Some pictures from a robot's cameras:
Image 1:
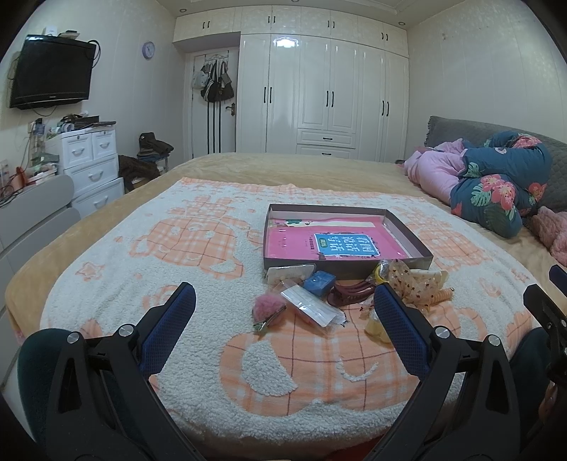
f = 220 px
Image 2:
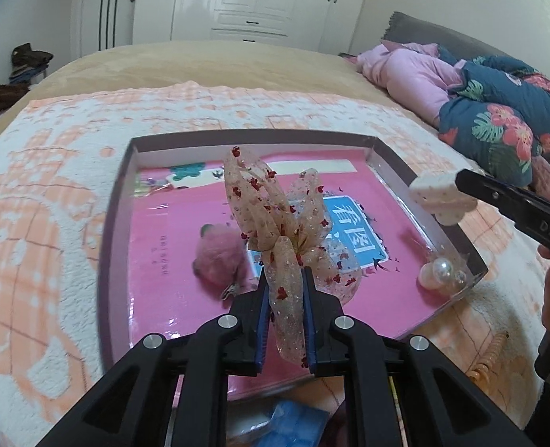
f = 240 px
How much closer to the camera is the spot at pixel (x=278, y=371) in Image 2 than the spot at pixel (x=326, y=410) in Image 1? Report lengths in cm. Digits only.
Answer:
2.1
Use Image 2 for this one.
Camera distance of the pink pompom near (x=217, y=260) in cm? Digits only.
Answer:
14.3
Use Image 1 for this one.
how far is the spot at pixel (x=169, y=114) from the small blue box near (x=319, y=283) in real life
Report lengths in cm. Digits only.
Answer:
321.4
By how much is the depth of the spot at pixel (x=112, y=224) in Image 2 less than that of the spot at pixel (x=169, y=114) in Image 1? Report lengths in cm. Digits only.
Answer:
234.7
